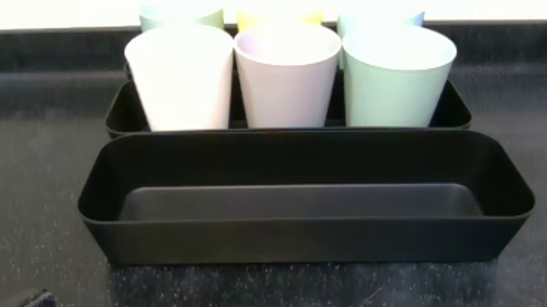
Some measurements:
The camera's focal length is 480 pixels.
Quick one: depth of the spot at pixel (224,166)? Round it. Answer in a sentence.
The depth of the spot at pixel (224,166) is 0.34 m.

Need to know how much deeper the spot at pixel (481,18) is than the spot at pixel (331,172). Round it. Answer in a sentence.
Relative to the camera, the spot at pixel (481,18) is deeper than the spot at pixel (331,172) by 0.14 m.

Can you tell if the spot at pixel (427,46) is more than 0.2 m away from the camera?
yep

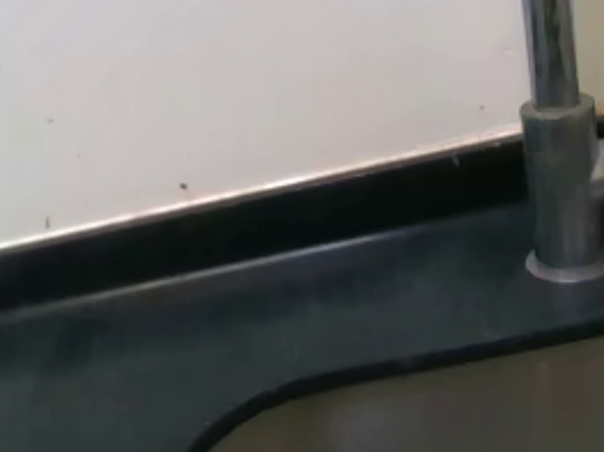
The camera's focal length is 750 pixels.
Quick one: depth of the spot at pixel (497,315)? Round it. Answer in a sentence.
The depth of the spot at pixel (497,315) is 0.41 m.

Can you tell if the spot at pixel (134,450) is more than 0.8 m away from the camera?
nope

